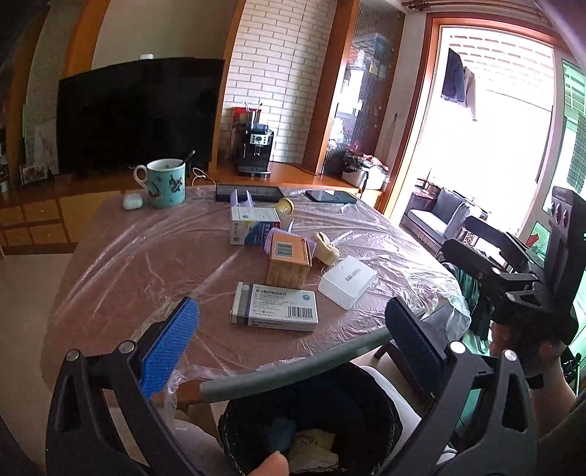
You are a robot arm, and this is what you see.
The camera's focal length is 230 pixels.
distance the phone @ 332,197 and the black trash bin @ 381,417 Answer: Roughly 51.9 cm in a straight line.
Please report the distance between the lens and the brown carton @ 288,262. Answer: The brown carton @ 288,262 sits about 25.1 cm away.
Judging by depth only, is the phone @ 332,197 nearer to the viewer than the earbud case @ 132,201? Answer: No
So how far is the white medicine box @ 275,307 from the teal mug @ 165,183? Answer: Best guess: 31.7 cm.
